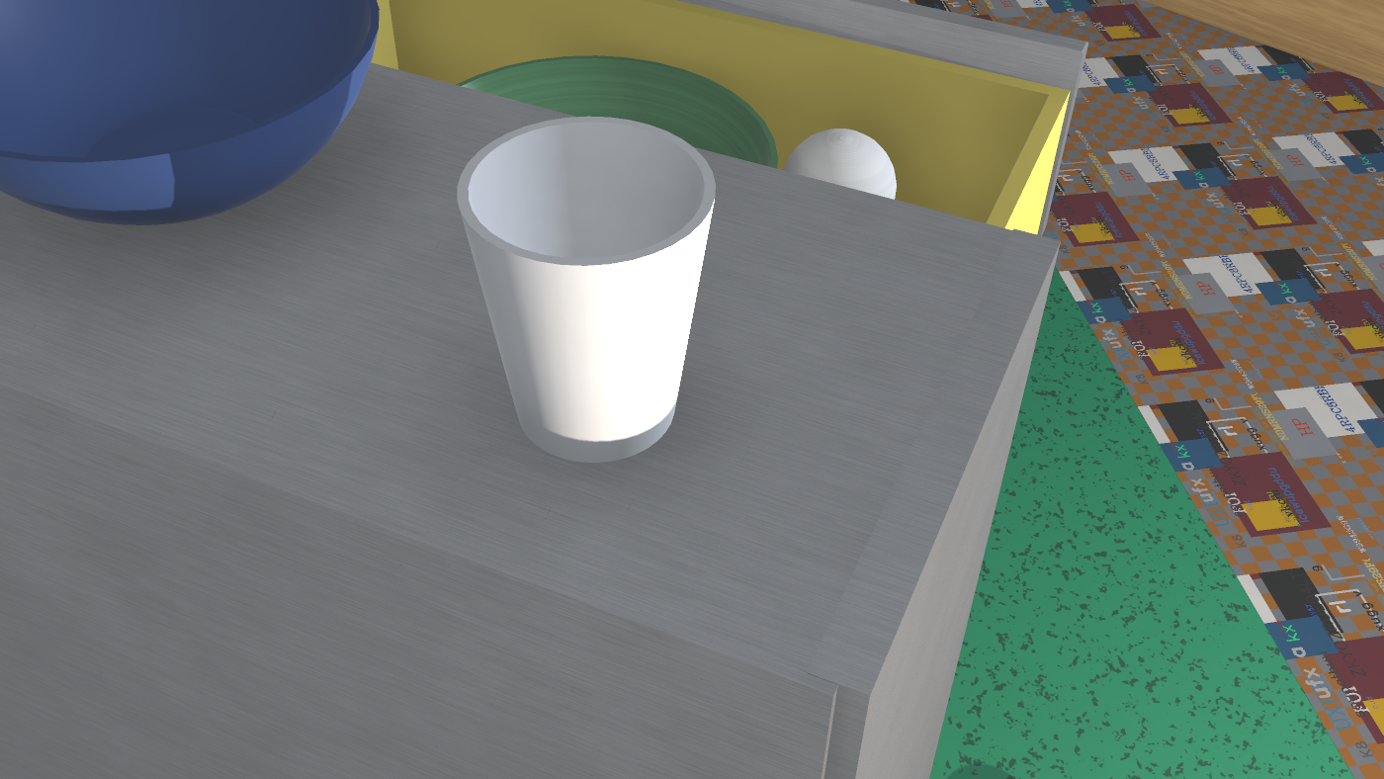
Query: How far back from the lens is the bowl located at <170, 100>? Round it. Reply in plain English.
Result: Depth: 55 centimeters.
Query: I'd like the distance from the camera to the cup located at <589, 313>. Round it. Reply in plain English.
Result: I'd estimate 36 centimeters.
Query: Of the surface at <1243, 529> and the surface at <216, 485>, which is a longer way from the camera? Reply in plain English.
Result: The surface at <1243, 529>, by depth.
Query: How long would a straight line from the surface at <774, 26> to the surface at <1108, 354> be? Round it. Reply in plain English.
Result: Close to 200 centimeters.
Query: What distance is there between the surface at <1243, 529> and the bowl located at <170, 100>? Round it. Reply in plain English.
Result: approx 205 centimeters
